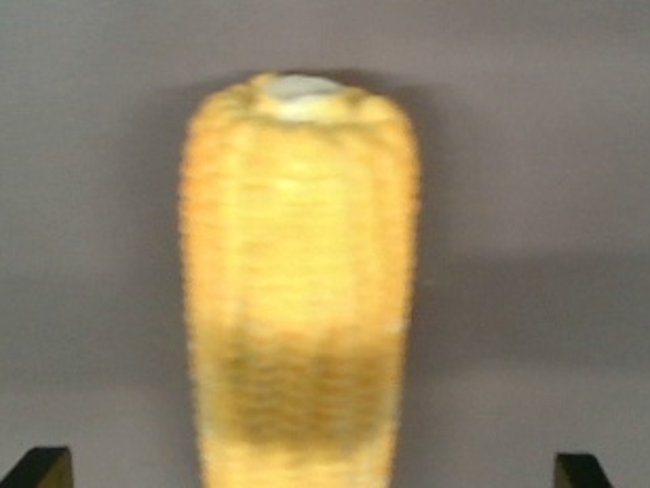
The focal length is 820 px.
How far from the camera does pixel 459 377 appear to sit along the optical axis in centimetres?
22.8

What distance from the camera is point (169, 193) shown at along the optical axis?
0.211 metres

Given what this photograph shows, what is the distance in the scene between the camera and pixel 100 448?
250 mm

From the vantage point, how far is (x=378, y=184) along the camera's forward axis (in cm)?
16.6

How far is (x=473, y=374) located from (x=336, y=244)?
0.264 feet

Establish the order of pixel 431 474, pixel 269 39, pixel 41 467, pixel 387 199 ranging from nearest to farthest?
pixel 41 467
pixel 387 199
pixel 269 39
pixel 431 474

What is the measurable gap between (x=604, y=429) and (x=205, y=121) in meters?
0.143

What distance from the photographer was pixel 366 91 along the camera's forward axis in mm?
194

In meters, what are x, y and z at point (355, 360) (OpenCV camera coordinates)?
(0.007, 0.025, 0.180)

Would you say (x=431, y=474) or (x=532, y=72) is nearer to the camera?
(x=532, y=72)

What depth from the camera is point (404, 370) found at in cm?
22.8

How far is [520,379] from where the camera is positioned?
0.741 ft

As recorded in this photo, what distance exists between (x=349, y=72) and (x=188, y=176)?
0.047 meters

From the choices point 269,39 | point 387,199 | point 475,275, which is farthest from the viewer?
point 475,275

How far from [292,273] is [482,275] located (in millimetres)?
66

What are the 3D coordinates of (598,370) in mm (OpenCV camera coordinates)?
(75, 34, 223)

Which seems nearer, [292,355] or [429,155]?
[292,355]

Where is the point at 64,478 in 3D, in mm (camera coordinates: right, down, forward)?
(-47, 42, 154)

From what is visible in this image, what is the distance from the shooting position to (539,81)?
0.189m

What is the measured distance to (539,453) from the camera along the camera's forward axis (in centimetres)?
23.6

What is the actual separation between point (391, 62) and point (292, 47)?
0.024m

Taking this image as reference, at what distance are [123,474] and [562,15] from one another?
181 millimetres
